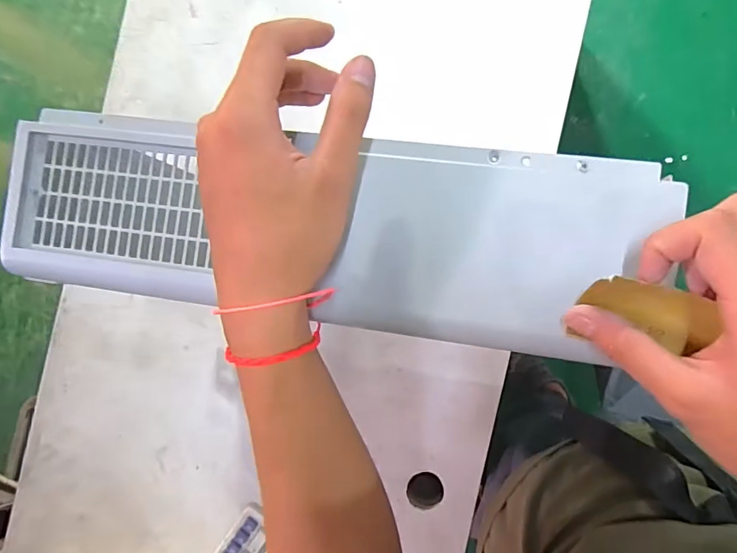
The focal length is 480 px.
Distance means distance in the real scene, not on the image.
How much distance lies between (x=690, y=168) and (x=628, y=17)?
1.487 feet

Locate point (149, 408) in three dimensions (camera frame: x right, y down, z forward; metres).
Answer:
(-0.292, 0.179, 0.677)

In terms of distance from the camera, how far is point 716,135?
124.2cm

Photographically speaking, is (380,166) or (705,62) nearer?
(380,166)

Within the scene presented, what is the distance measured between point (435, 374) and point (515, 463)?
134mm

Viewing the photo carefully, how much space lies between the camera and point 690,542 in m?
0.315

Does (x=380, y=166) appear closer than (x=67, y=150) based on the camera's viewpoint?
Yes

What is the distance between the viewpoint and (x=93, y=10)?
1.684 m

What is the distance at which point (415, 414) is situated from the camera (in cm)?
59.2

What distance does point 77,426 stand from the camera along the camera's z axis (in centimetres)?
68.9

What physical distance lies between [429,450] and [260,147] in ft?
1.529

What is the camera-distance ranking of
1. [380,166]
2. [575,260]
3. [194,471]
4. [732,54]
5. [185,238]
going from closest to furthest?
[575,260] < [380,166] < [185,238] < [194,471] < [732,54]

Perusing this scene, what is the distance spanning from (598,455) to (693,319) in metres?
0.283

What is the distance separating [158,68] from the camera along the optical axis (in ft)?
2.242

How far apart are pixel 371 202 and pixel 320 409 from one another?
12.5cm

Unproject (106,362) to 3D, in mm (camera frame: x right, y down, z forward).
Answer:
(-355, 118, 690)

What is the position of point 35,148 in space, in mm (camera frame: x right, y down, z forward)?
(-219, -84, 337)

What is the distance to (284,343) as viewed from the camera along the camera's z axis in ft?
0.831

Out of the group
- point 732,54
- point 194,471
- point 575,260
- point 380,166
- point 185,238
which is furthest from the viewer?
point 732,54

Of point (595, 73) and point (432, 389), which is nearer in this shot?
point (432, 389)

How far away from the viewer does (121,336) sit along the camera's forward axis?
0.691 m

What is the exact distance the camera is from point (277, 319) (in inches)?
9.64

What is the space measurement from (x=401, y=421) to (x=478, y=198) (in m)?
0.396
